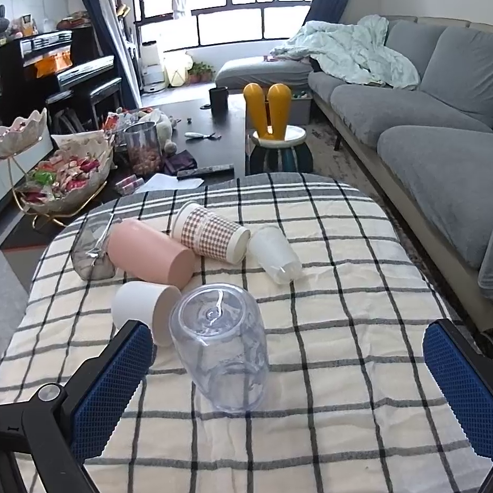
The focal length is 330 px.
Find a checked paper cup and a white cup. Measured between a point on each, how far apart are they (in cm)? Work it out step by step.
Checked paper cup: pixel (204, 231), depth ≈ 41.6 cm
White cup: pixel (269, 245), depth ≈ 40.6 cm
Offset across the image ≈ 8.8 cm
Depth offset = 41.6 - 40.6 = 1.0 cm
Distance = √(offset across the image² + depth offset²) = √(8.8² + 1.0²) = 8.9 cm
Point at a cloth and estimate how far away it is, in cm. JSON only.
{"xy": [305, 474], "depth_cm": 22.0}
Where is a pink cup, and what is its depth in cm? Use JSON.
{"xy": [145, 253], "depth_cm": 37.9}
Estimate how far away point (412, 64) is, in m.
1.86
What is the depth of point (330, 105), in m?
1.80
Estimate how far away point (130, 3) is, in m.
3.21
